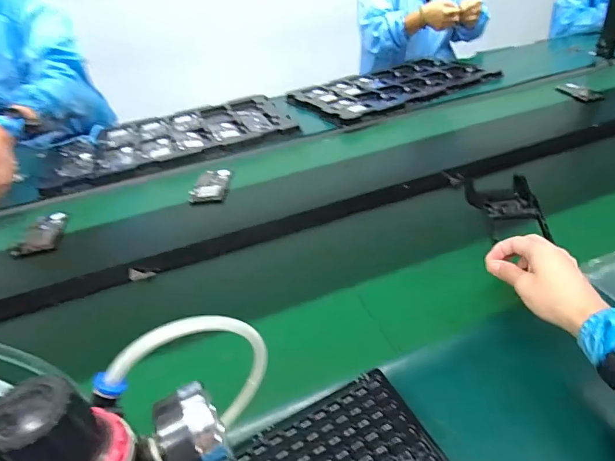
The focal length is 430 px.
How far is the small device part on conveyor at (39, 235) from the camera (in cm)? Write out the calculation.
Opposite edges: (62, 212), (19, 257)
Actual size ≈ 11.2 cm
Size in pixels = sqrt((62 - 19)^2 + (257 - 212)^2) = 62 px
Depth = focal length * actual size / size in pixels = 430 * 11.2 / 62 = 77.7 cm
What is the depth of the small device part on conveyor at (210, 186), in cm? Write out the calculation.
Opposite edges: (189, 191), (227, 191)
Actual size ≈ 7.7 cm
Size in pixels = 227 - 189 = 38 px
Depth = focal length * actual size / size in pixels = 430 * 7.7 / 38 = 87.1 cm
